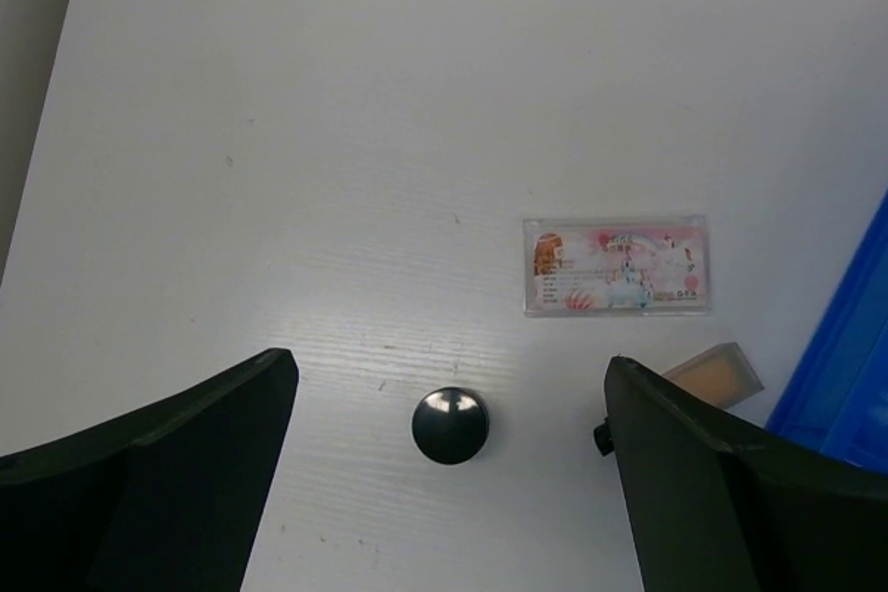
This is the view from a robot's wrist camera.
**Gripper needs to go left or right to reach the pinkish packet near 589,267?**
right

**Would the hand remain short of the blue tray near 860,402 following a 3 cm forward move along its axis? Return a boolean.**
True

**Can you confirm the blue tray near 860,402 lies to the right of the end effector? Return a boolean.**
True

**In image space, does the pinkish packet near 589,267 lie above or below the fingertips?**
Above

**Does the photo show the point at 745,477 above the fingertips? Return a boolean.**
False

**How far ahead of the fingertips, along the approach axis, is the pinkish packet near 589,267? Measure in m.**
0.17

